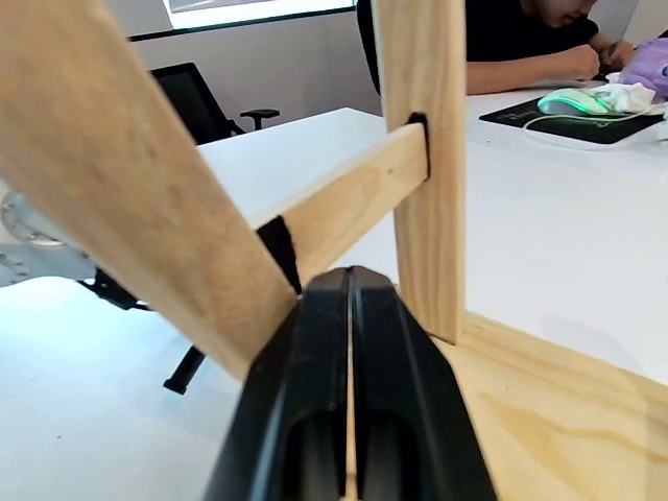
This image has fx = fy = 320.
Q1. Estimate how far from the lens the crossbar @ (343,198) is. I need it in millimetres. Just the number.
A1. 112

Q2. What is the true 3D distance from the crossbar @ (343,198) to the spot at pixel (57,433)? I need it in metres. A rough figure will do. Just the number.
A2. 0.23

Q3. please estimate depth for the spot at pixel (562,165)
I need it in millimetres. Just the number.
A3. 424

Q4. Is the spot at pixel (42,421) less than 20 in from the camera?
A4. Yes.

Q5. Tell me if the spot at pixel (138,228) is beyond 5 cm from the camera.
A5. Yes.

